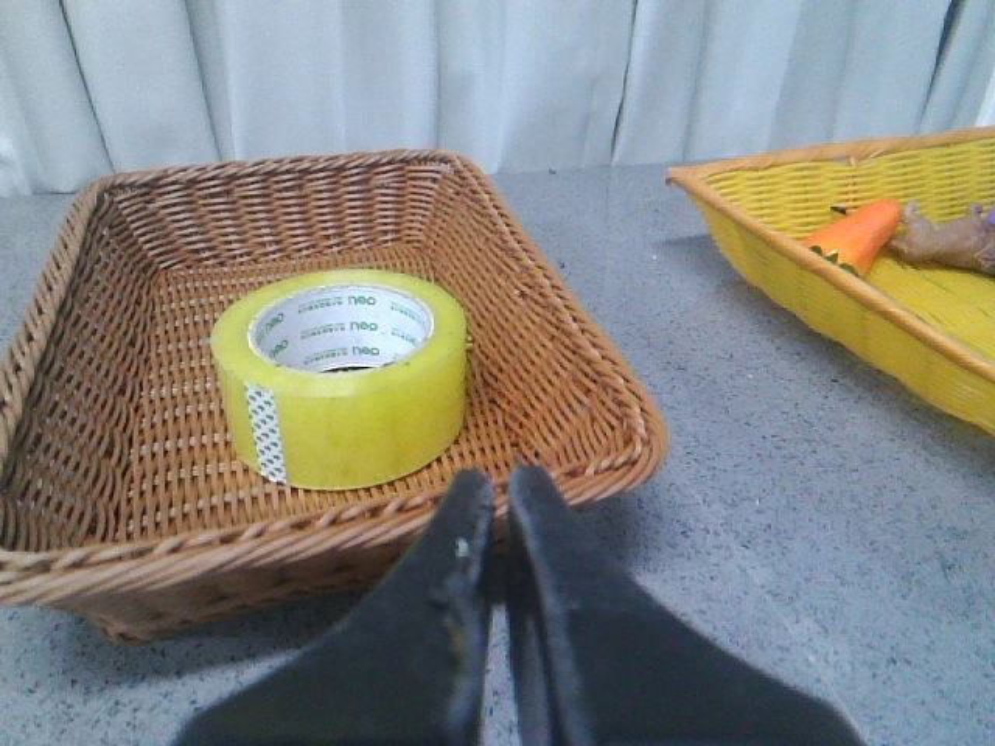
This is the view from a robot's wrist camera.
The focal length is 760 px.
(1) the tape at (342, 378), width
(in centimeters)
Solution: ~10.3 centimeters
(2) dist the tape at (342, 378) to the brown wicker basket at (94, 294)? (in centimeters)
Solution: ~17.1 centimeters
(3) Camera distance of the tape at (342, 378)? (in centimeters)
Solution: ~30.6 centimeters
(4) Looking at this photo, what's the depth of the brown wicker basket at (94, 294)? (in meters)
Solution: ~0.392 meters
